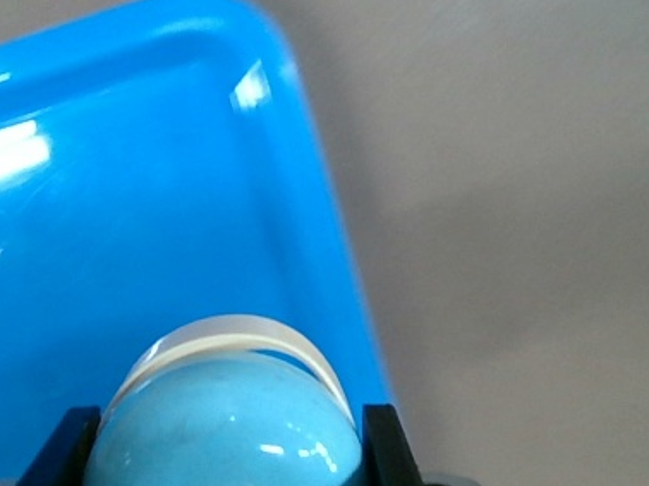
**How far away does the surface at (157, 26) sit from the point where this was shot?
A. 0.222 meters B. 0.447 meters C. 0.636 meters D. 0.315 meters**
A

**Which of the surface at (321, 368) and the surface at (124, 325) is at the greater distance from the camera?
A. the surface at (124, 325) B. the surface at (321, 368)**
A

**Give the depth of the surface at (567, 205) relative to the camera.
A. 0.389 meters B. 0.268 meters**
B

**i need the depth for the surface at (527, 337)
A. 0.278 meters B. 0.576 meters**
A

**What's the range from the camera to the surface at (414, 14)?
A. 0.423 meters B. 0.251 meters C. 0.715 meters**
B

